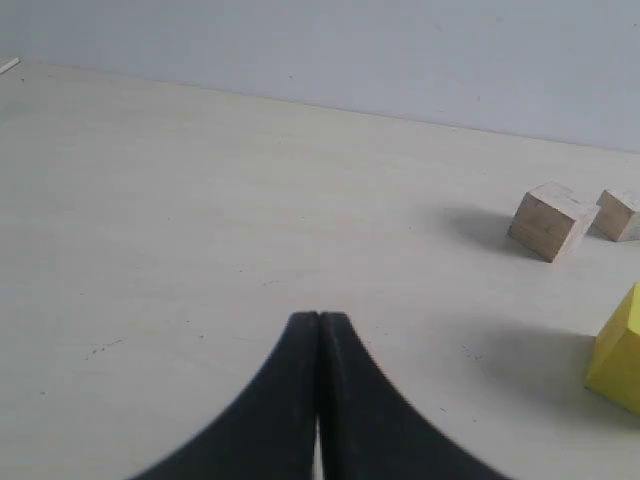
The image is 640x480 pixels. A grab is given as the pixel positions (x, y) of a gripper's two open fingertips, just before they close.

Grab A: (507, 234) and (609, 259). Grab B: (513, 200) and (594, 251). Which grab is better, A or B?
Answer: B

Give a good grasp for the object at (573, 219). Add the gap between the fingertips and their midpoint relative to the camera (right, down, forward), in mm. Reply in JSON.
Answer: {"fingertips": [[513, 205], [590, 247]], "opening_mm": 77, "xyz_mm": [221, 8, 472]}

